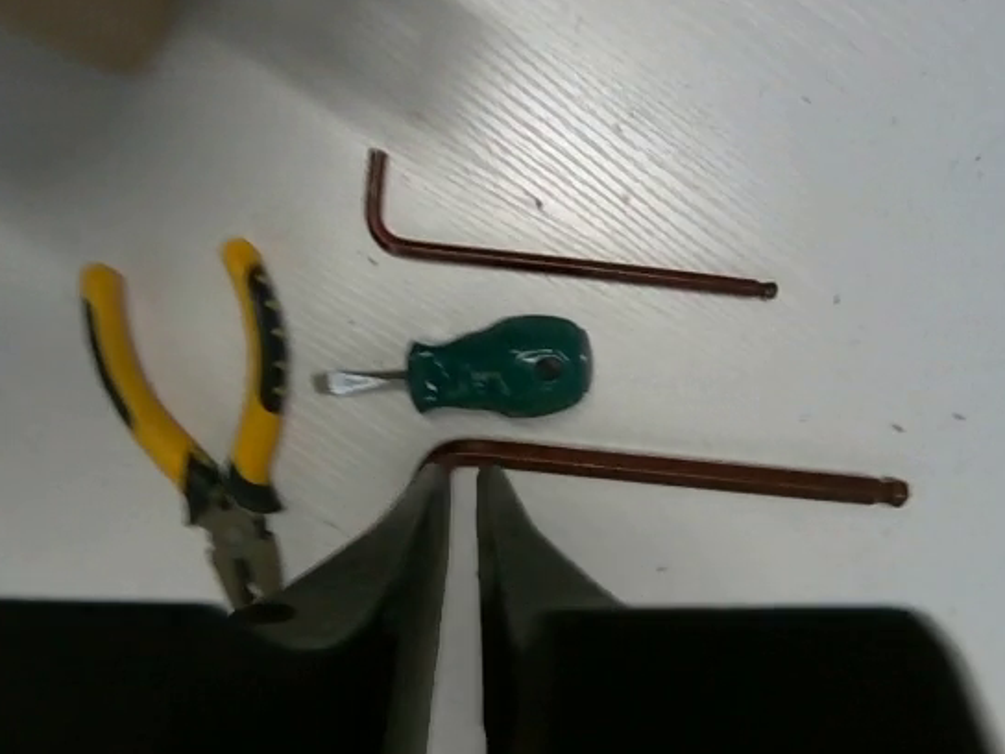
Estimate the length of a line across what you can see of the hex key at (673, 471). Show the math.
Physical size ~ 17.1 cm
Edges: (432, 450), (907, 492)
Size in the image = sqrt((907 - 432)**2 + (492 - 450)**2) = 477 px
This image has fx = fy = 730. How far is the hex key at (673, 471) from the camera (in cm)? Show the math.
Distance = focal length * physical size / size in the image = 730 * 17.1 / 477 = 26.2 cm
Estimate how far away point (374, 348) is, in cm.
26.0
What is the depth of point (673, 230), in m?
0.251
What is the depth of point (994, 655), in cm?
27.0
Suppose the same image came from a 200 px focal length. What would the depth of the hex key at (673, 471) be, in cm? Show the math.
Distance = focal length * physical size / size in the image = 200 * 17.1 / 477 = 7.2 cm
